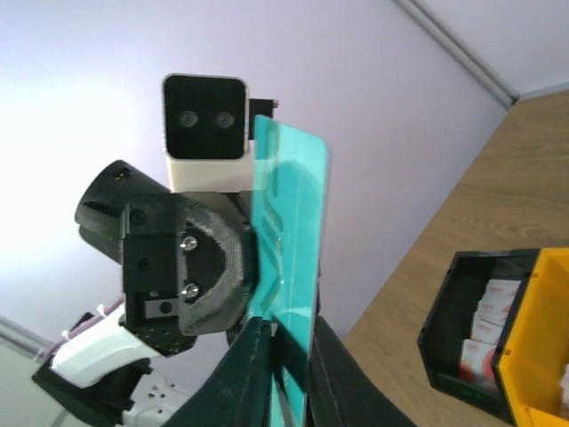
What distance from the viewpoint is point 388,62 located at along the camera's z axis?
72.0cm

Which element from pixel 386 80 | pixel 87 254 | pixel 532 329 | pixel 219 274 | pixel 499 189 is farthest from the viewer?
pixel 386 80

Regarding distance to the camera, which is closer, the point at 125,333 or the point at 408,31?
the point at 125,333

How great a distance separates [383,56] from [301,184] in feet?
2.461

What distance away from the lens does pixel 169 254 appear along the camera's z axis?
0.568ft

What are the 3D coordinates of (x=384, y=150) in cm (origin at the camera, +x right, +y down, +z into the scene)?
(21.2, -13.8, 74.8)

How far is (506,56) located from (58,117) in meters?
0.864

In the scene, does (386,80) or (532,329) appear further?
(386,80)

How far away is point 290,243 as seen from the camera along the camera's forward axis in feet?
0.255

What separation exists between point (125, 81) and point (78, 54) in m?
0.089

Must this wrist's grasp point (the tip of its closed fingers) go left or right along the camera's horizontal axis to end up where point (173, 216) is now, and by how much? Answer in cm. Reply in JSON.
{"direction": "left", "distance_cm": 5.4}

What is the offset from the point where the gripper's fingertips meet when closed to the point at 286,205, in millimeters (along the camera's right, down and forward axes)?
(0, -35, -17)

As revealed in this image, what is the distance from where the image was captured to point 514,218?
0.544 metres

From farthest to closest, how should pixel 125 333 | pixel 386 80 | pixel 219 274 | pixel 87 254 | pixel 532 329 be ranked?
pixel 386 80
pixel 87 254
pixel 532 329
pixel 125 333
pixel 219 274

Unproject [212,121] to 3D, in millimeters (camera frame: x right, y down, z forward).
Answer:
(-36, -46, 172)

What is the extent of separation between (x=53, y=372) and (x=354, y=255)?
1.877ft

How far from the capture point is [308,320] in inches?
2.79

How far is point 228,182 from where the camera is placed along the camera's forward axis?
181 mm

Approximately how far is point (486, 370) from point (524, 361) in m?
0.094

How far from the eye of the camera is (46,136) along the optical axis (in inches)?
25.05

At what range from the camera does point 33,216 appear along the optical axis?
2.144 feet

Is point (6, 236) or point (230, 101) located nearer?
point (230, 101)

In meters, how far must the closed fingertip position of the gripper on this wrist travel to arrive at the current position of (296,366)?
0.020

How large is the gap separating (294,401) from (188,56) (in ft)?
2.300

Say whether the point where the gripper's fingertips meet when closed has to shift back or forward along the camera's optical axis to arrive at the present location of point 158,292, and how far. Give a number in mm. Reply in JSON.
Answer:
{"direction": "forward", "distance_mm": 78}

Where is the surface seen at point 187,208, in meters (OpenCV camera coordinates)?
(-0.043, -0.003, 0.151)

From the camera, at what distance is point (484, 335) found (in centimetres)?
45.1
